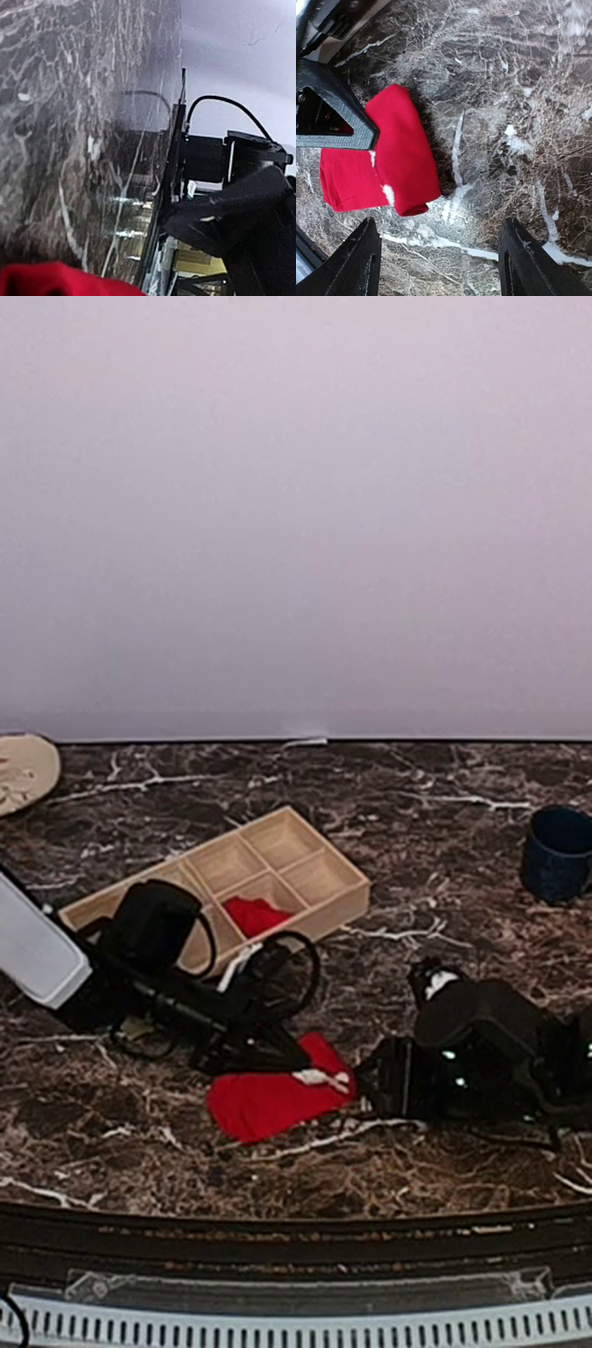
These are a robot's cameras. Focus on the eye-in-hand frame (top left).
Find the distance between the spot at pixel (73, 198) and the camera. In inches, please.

5.0

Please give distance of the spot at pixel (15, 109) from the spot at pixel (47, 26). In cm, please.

2.9

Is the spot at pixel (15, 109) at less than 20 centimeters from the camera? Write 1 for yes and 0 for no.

1

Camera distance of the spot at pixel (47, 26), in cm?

9.6

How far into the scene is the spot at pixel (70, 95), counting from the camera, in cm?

11.7

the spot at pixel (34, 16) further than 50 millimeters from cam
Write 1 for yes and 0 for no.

1

